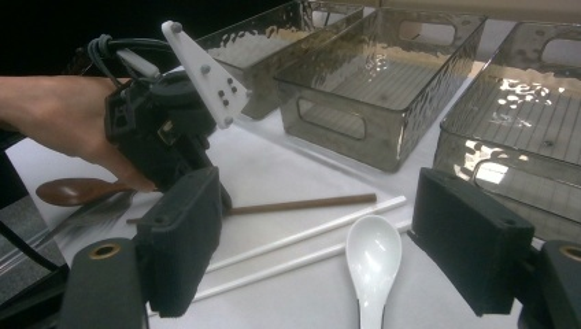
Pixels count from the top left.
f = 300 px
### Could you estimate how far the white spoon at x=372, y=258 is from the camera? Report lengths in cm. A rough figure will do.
23 centimetres, roughly.

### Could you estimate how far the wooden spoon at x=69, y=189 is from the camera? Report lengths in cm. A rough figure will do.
30 centimetres, roughly.

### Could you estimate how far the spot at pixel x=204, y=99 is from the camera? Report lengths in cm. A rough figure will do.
20 centimetres, roughly.

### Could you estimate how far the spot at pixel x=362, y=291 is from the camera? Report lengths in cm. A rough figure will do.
21 centimetres, roughly.

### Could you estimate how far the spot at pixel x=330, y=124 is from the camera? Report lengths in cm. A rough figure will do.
33 centimetres, roughly.

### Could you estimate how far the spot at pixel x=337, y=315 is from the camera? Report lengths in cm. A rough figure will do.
21 centimetres, roughly.

